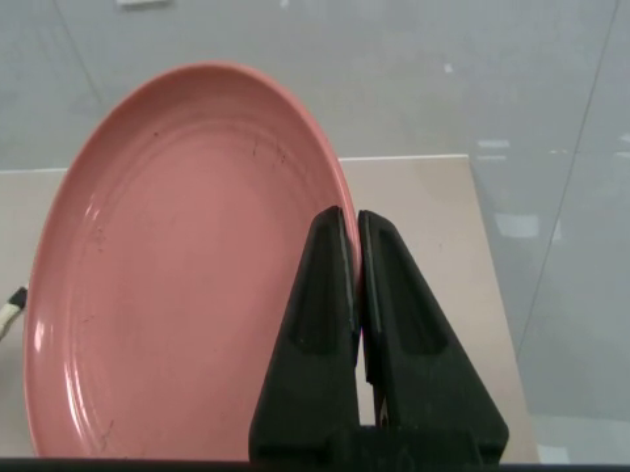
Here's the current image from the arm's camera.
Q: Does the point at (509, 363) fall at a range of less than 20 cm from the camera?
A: No
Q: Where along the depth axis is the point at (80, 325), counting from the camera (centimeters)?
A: 19.9 cm
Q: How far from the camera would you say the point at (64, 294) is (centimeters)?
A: 20.4 cm
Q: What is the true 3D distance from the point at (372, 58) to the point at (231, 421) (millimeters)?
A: 587 mm
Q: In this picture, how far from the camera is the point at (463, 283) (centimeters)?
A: 54.0 cm
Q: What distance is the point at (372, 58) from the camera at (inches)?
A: 24.7 in
